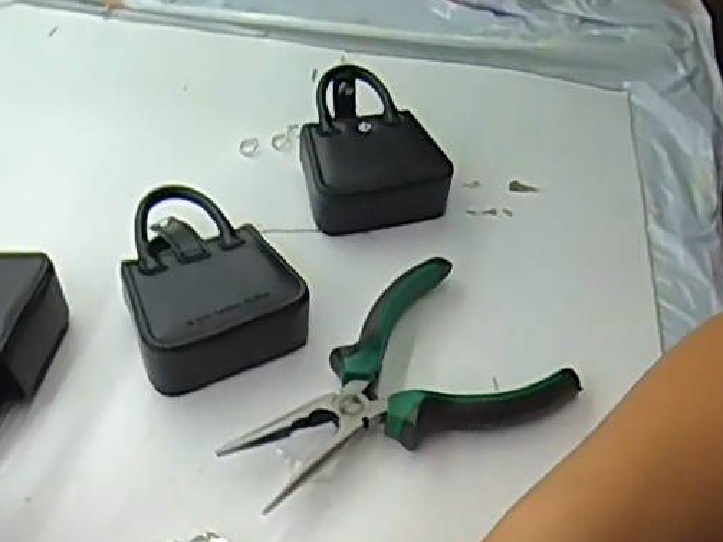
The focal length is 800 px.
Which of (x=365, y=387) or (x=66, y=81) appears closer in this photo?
(x=365, y=387)

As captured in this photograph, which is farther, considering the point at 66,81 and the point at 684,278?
the point at 66,81

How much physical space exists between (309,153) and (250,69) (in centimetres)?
14.0

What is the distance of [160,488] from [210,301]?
0.270ft

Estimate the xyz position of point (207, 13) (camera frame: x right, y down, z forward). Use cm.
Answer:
(-11.5, -19.2, 59.5)

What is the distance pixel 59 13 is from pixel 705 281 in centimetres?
47.8

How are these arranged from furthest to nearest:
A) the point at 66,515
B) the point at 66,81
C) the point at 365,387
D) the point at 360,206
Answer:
the point at 66,81, the point at 360,206, the point at 365,387, the point at 66,515

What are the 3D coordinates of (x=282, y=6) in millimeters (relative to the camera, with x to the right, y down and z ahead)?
(-66, -220, 665)

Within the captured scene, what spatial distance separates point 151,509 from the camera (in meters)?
0.319

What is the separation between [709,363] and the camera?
11.68 inches

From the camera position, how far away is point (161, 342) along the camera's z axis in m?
0.337

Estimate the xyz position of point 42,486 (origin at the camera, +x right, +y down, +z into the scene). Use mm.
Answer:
(-128, 87, 320)

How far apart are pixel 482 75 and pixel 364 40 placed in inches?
3.45

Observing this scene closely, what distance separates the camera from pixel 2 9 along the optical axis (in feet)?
1.922

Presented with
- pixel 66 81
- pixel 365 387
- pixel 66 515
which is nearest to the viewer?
pixel 66 515

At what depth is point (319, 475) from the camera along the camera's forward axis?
0.331 metres

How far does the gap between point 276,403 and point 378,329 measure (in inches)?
2.27

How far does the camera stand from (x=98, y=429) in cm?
33.8

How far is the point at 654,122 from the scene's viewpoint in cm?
53.1

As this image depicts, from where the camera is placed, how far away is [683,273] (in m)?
0.435

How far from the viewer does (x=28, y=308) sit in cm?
34.8

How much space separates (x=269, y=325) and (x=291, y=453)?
5.7 cm

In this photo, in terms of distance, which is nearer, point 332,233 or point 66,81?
point 332,233
